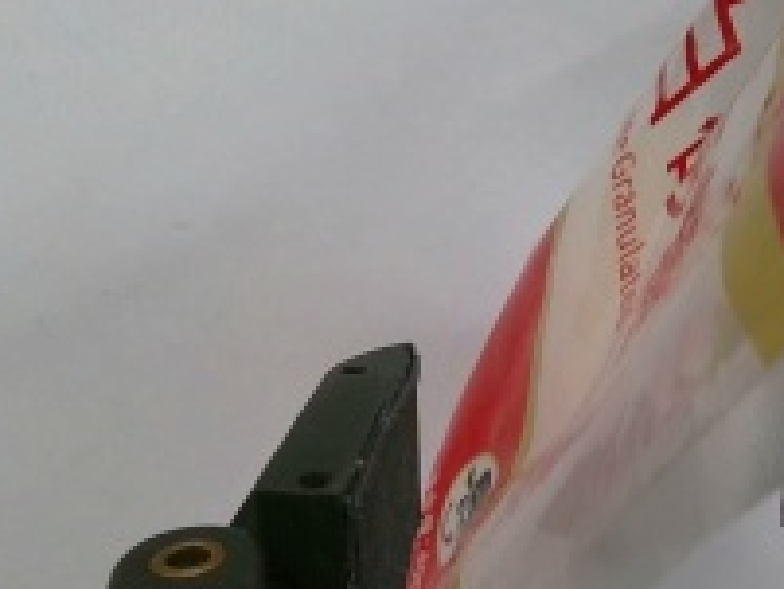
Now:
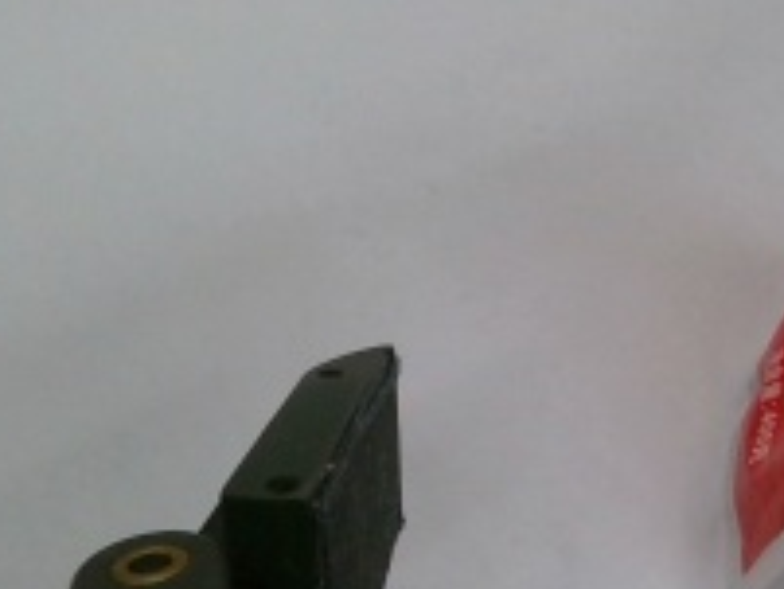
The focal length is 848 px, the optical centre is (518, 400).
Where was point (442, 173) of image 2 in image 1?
[57, 301]
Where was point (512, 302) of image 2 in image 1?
[144, 450]
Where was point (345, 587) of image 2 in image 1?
on the gripper
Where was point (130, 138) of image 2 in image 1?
out of view
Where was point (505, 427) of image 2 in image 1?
out of view
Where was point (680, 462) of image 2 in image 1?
out of view
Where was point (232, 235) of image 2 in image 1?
out of view
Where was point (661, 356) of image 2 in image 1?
hidden
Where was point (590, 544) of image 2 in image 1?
out of view
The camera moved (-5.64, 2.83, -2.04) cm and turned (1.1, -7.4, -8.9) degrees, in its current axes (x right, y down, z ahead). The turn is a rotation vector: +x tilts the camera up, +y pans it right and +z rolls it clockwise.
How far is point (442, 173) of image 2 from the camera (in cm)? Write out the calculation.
Match in image 1: (57, 301)
Lens distortion: small
With the camera's turn undone = (57, 301) rotated by (-1.1, 7.4, 8.9) degrees = (209, 265)
Parallax in x = 209 - 442 = -233 px
Pixels from centre = 209 - 518 = -309 px
Depth = (focal length · move right - pixels from centre · move ahead) / parallax = (848 · (-5.64) - (-309) · (-2.04)) / (-233) = (-4782.72 - 630.36) / (-233) = -5413.08 / (-233) = 23.2 cm
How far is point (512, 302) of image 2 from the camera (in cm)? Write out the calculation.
Match in image 1: (144, 450)
Lens distortion: small
With the camera's turn undone = (144, 450) rotated by (-1.1, 7.4, 8.9) degrees = (264, 416)
Parallax in x = 264 - 512 = -248 px
Pixels from centre = 264 - 518 = -254 px
Depth = (focal length · move right - pixels from centre · move ahead) / parallax = (848 · (-5.64) - (-254) · (-2.04)) / (-248) = (-4782.72 - 518.16) / (-248) = -5300.88 / (-248) = 21.4 cm
